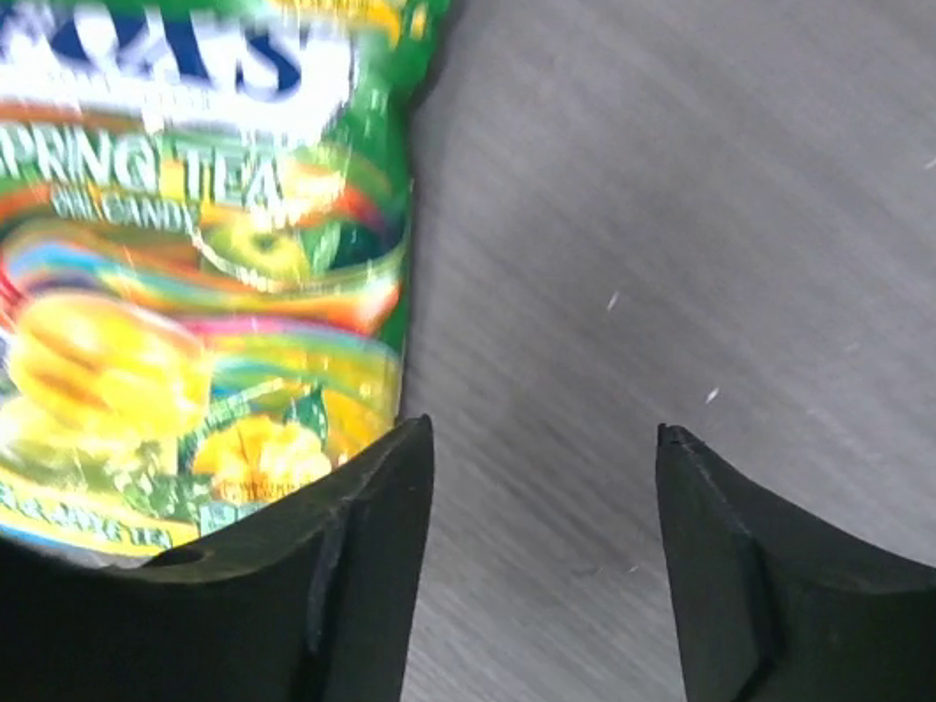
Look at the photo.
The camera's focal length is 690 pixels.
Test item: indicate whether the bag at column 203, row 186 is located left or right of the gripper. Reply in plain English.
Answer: Confirmed: left.
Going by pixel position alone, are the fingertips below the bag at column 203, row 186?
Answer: Yes.
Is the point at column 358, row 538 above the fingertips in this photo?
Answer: No.
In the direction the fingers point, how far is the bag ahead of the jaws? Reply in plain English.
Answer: Roughly 1.8 in ahead of the tips.
